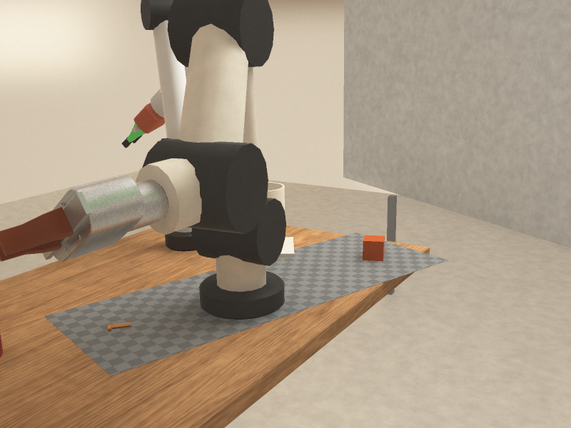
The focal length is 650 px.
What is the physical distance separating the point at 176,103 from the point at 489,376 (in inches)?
77.49

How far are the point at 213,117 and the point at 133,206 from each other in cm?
18.2

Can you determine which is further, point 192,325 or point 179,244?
point 179,244

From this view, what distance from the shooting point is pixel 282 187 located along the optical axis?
1.41 meters

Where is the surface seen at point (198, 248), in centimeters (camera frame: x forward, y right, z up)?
(98.8, -13.2, -5.3)

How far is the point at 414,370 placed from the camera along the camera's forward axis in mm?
2730

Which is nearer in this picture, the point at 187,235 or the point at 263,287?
the point at 263,287

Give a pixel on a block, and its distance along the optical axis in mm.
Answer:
(373, 247), 1213 mm

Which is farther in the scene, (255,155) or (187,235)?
(187,235)

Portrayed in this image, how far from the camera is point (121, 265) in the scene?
3.999ft

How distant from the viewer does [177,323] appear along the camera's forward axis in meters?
0.96

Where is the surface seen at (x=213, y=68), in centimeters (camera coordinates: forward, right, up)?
(80.2, -8.9, 18.0)

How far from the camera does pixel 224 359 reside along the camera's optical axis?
85.2 centimetres

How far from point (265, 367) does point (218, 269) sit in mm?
217

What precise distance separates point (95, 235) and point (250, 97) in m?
0.37

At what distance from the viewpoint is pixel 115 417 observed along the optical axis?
72.3 centimetres

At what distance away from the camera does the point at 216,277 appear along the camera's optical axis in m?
1.05

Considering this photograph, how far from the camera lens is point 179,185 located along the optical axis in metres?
0.68
